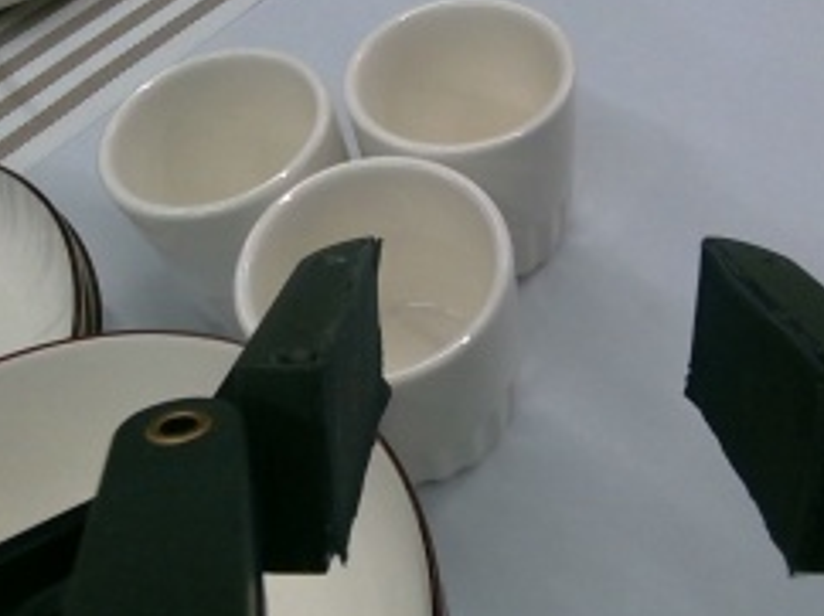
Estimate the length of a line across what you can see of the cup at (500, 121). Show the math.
Actual size ≈ 7.0 cm
Edge pixels: (378, 28), (570, 174)
Size in the image = √((570 - 378)² + (174 - 28)²) = 241 px
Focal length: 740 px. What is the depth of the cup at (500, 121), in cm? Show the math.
Depth = focal length × actual size / size in the image = 740 × 7.0 / 241 = 21.5 cm
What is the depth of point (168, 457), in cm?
6.4
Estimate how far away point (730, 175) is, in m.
0.260
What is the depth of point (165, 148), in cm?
21.9
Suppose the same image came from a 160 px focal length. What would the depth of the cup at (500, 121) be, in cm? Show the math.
Depth = focal length × actual size / size in the image = 160 × 7.0 / 241 = 4.6 cm
